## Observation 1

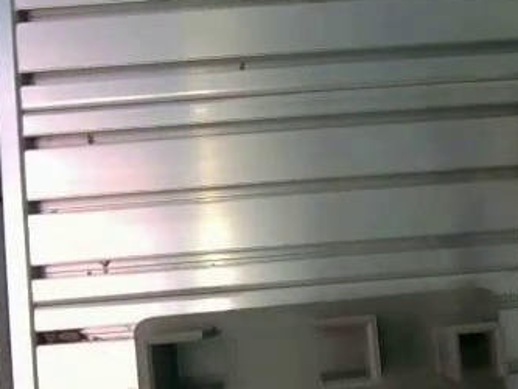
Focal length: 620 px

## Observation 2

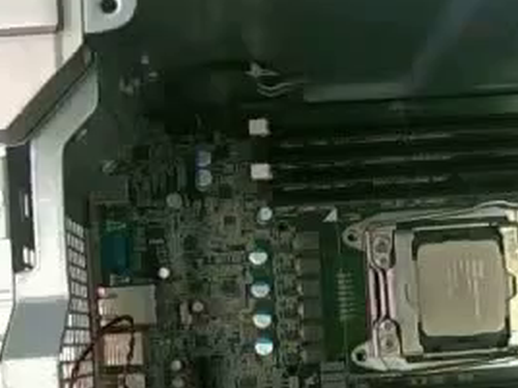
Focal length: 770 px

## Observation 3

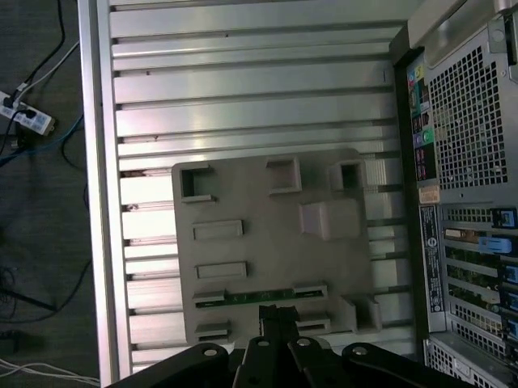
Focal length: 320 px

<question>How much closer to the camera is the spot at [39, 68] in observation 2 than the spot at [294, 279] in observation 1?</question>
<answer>5.9 inches</answer>
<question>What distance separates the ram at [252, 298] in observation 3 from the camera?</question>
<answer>Around 14.0 inches</answer>
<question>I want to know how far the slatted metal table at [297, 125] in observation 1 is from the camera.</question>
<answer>Around 15.3 inches</answer>
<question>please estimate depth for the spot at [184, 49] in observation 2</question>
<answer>Around 11.2 inches</answer>
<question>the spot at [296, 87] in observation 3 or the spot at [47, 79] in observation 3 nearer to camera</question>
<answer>The spot at [296, 87] in observation 3</answer>
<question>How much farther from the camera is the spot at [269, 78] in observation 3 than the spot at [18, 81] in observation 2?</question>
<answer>6.2 inches</answer>
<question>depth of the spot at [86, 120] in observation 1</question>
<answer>Around 15.6 inches</answer>
